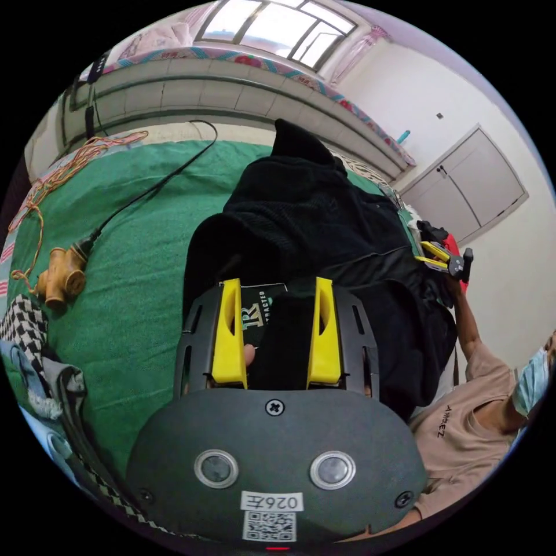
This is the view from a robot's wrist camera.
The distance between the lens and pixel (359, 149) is 1.327 m.
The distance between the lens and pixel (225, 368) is 0.065 m.
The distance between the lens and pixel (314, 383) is 0.063 m.
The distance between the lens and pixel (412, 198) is 1.928 m.
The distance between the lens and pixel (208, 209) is 0.268 m.
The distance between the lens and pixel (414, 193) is 1.864 m.
